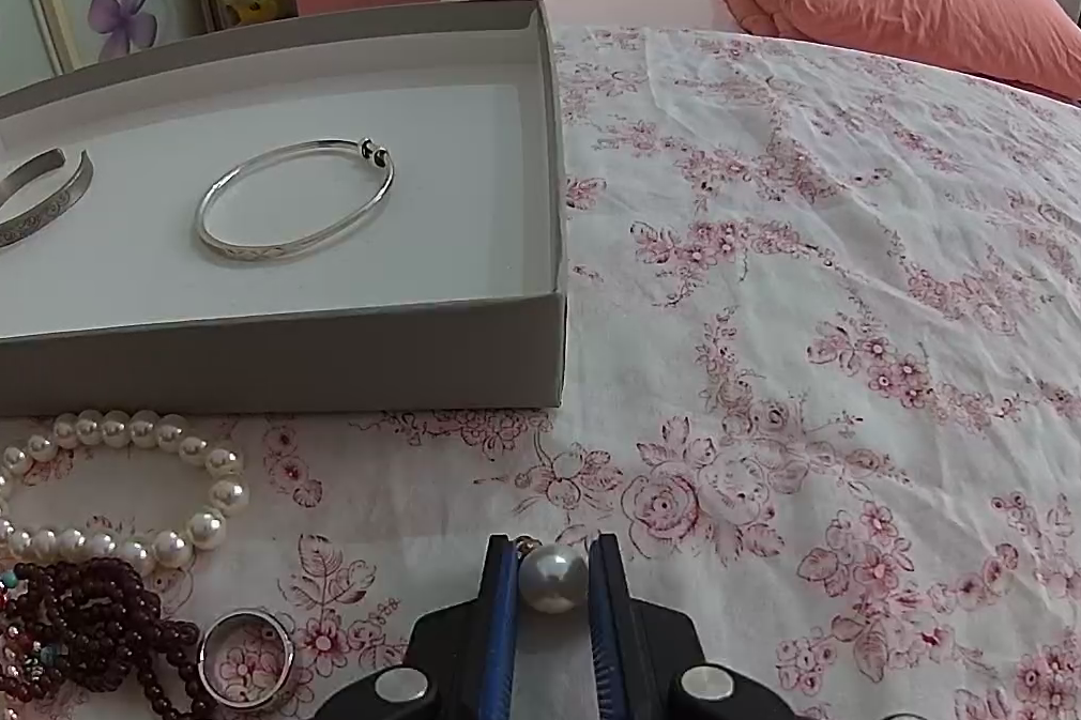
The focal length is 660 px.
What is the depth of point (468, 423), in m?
0.155
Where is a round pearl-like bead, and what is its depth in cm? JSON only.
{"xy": [170, 546], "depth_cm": 12.4}
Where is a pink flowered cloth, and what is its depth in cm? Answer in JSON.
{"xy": [931, 400], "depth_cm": 16.0}
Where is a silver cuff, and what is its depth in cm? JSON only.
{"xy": [51, 208], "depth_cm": 21.4}
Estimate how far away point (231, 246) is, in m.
0.191
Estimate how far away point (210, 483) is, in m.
0.142
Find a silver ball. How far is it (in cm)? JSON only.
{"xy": [557, 569], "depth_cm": 12.1}
